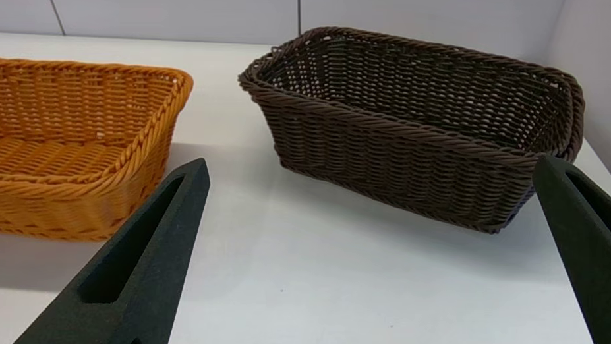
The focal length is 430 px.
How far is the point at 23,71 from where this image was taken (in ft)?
1.516

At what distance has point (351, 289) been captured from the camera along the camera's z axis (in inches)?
13.66

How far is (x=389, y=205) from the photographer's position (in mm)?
430

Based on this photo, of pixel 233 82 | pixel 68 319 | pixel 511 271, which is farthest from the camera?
pixel 233 82

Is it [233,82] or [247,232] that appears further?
[233,82]

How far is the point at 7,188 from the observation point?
0.312m

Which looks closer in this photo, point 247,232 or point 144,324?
point 144,324

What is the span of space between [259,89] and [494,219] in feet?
0.800

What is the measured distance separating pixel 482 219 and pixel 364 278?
12.2 centimetres

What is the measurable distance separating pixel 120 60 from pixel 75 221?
422 millimetres

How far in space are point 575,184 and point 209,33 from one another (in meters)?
0.738

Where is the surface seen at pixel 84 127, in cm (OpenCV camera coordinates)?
(-25.7, -5.2, 48.3)

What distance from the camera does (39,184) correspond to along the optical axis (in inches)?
12.43

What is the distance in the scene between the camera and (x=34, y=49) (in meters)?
0.721

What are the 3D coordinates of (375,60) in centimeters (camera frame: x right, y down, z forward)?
(8.6, -13.7, 53.7)

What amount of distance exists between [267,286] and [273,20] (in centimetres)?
53.0

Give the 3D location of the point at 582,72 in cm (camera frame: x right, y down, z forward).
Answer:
(40.1, -14.4, 61.1)

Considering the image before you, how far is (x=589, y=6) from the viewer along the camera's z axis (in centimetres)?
60.8

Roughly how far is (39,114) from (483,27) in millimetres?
676

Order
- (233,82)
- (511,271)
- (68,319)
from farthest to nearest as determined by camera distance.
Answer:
1. (233,82)
2. (511,271)
3. (68,319)

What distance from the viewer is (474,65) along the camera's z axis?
0.490 meters

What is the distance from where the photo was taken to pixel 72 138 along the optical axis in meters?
0.490

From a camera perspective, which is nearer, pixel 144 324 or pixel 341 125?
pixel 144 324
